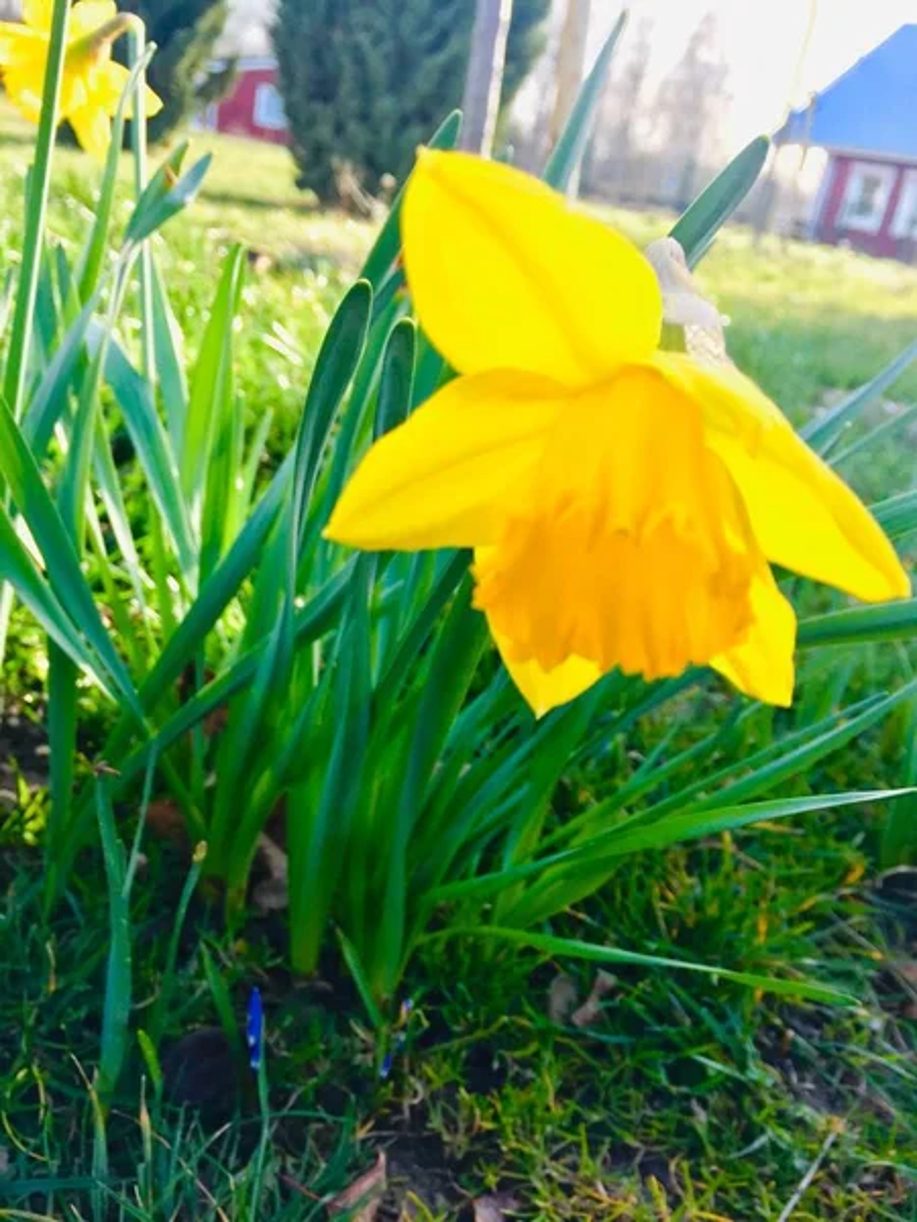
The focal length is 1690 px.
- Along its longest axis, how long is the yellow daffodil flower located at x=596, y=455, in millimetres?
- Around 94 millimetres, longest side.
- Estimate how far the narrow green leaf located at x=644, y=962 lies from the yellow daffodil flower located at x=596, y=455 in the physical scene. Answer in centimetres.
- Best guess: 11.4 centimetres.
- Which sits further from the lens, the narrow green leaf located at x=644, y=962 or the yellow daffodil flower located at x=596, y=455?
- The narrow green leaf.
